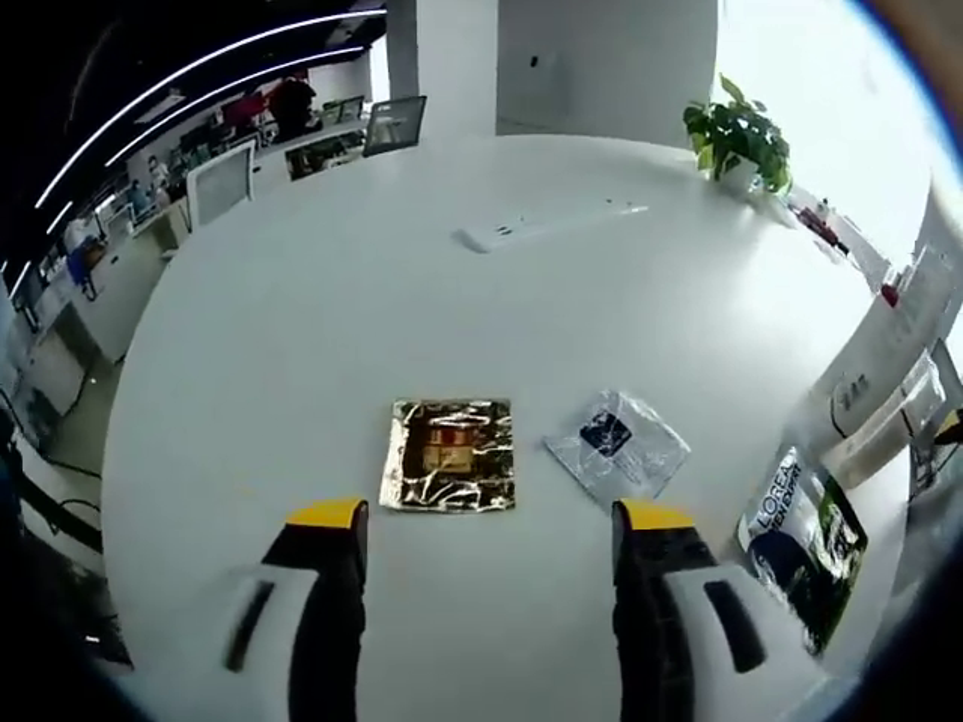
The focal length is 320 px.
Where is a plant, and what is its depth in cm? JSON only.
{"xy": [716, 143], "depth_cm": 52.1}
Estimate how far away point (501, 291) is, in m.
0.236
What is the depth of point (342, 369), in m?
0.188
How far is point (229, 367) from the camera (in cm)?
18.8
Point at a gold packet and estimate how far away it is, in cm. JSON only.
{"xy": [449, 462], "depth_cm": 14.9}
